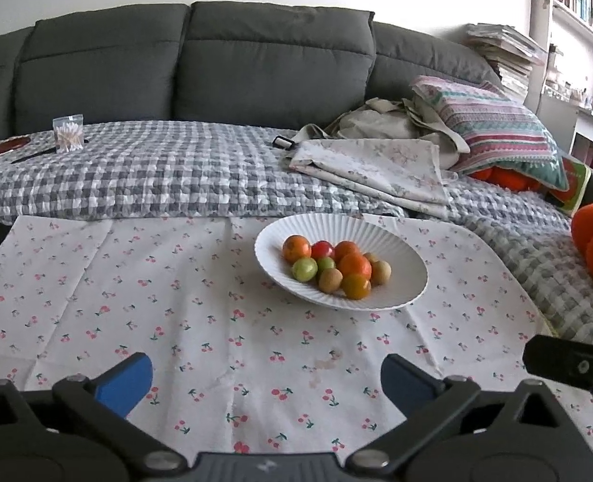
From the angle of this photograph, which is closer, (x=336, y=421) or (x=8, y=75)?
(x=336, y=421)

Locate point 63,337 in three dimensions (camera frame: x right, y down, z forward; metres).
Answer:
(-0.235, 0.093, 0.291)

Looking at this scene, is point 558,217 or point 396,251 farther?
point 558,217

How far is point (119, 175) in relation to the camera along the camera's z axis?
1.713 feet

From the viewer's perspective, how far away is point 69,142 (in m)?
0.616

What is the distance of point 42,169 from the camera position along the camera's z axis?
20.07 inches

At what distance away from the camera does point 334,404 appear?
273 mm

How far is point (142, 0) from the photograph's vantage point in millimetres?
969

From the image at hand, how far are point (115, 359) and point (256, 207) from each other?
0.324m

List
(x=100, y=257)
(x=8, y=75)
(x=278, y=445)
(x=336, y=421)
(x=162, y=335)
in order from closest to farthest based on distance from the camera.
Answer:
(x=278, y=445) → (x=336, y=421) → (x=162, y=335) → (x=100, y=257) → (x=8, y=75)

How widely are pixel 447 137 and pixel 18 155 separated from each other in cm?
101.5

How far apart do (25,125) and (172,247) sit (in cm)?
88.8

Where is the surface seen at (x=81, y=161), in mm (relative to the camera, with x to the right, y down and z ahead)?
(-384, -154, 545)

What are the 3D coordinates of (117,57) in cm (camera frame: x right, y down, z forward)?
(-52.5, -57.4, 87.0)

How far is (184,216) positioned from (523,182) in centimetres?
80.1

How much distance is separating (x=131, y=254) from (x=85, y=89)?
77.0 centimetres

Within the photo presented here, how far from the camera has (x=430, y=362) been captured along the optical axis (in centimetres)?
32.4

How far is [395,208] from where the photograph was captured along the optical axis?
577 mm

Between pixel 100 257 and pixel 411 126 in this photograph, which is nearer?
pixel 100 257

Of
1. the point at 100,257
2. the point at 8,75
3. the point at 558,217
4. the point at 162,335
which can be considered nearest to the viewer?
the point at 162,335

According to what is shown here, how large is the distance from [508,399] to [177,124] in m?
0.966

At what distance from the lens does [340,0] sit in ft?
3.503

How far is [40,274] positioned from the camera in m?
0.367
